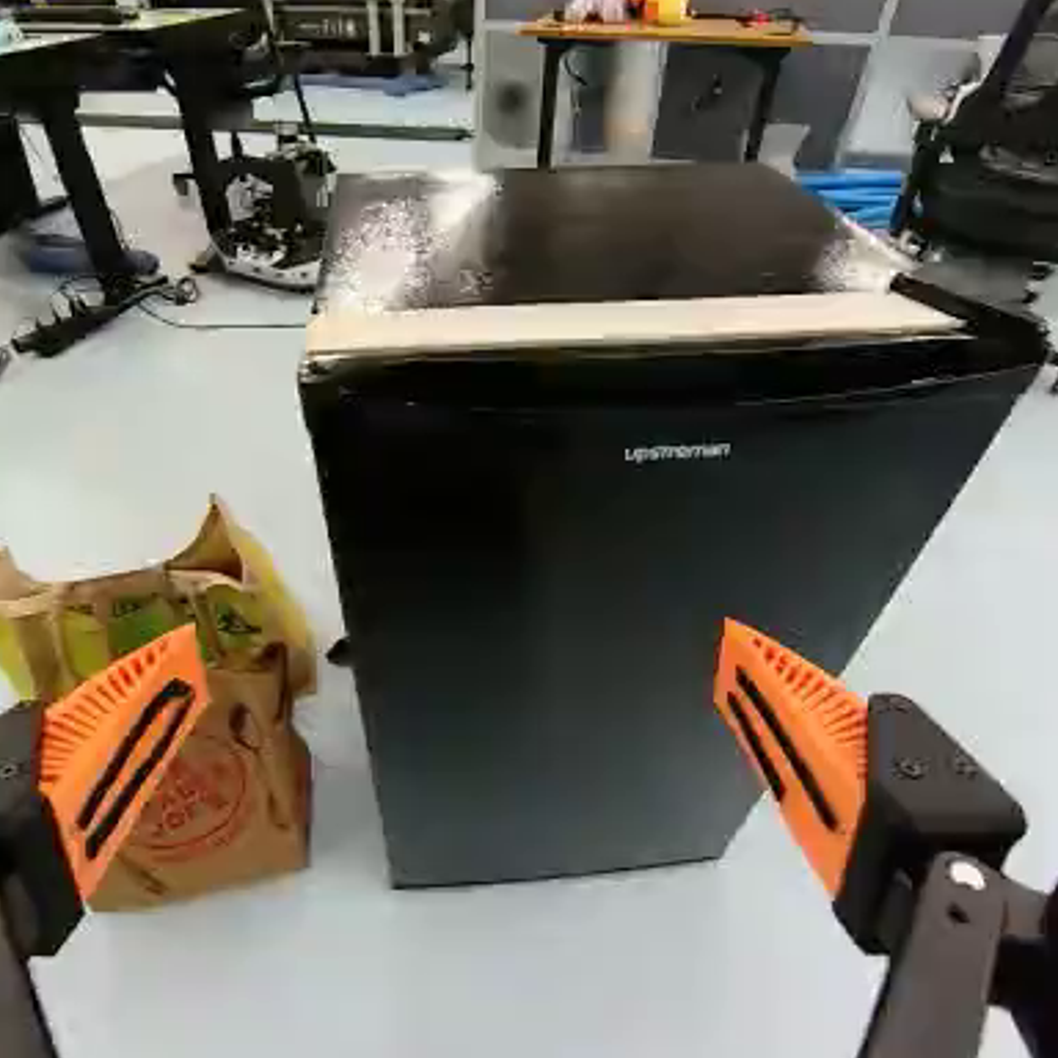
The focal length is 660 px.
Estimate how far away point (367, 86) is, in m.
5.07
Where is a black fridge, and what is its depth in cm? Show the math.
Position in the image: (607, 585)
Endpoints: (329, 536), (953, 501)
Apparent size = √((953 - 329)² + (536 - 501)²) = 625 px
Physical size ≈ 43.7 cm
Distance from the camera = focal length × physical size / apparent size = 660 × 43.7 / 625 = 46.1 cm
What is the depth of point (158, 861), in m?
0.80
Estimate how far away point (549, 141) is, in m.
2.76
